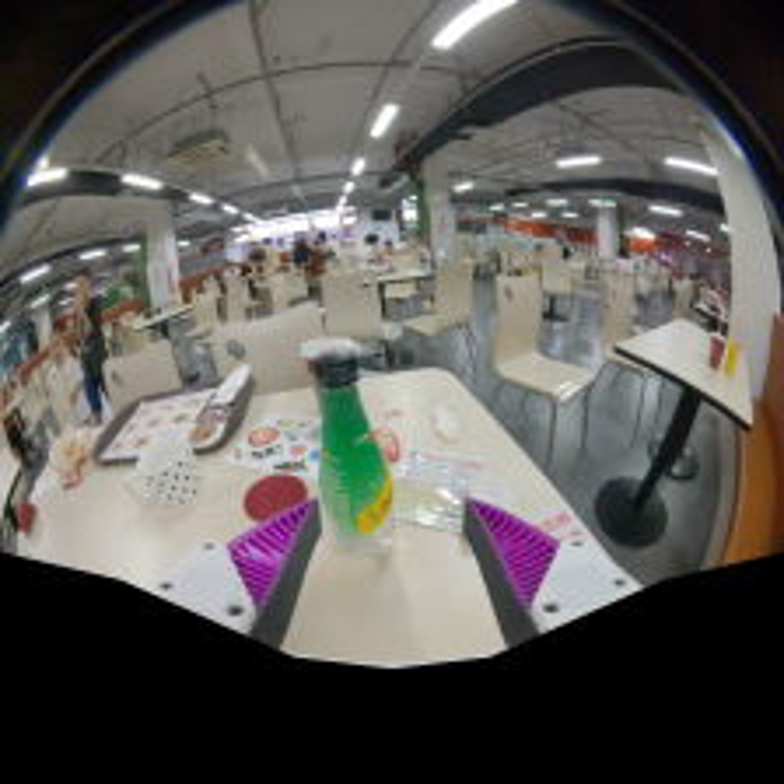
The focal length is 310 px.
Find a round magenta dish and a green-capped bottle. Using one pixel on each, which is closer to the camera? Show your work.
Round magenta dish: at (274, 498), depth ≈ 37.7 cm
Green-capped bottle: at (351, 446), depth ≈ 19.5 cm
Comparison: 19.5 < 37.7
Closer: green-capped bottle
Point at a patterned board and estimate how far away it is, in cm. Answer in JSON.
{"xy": [159, 428], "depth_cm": 49.9}
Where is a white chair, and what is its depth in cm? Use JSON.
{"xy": [537, 362], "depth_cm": 146.6}
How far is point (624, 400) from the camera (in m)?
1.869
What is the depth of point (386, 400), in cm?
58.7
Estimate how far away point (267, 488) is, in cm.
39.4
